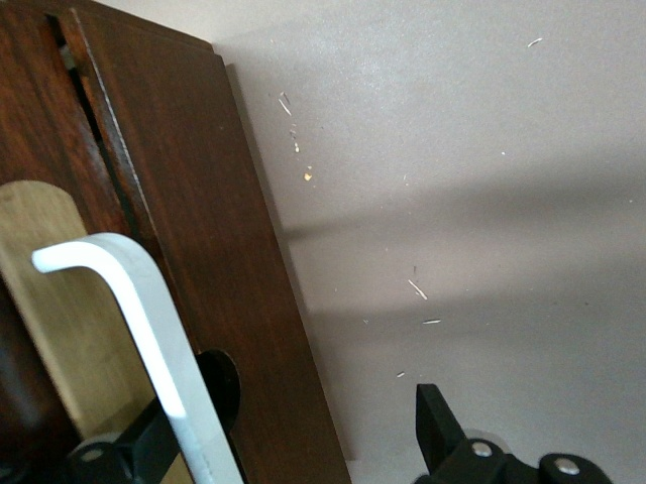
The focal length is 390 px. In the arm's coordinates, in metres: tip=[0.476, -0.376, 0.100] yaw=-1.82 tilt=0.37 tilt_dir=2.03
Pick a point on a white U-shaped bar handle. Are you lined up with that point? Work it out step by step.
White U-shaped bar handle: at (128, 269)
Going straight down, the gripper lands at: (357, 286)
Offset right in the picture: about -0.033 m
Offset up in the picture: about 0.071 m
Picture right, in the arm's axes = (cos(yaw), sin(yaw)) = (cos(-1.82), sin(-1.82)) = (-0.247, -0.969)
Picture up, in the arm's axes = (-sin(yaw), cos(yaw)) = (0.969, -0.247)
Move = offset right * picture right + offset up * picture up = -0.033 * (-0.247, -0.969) + 0.071 * (0.969, -0.247) = (0.077, 0.014) m
Target = tip + move = (0.476, -0.376) + (0.077, 0.014) = (0.553, -0.362) m
Length of the move = sqrt(0.077^2 + 0.014^2) = 0.078 m
Lined up (within 0.02 m)? 0.078 >= 0.02, so no
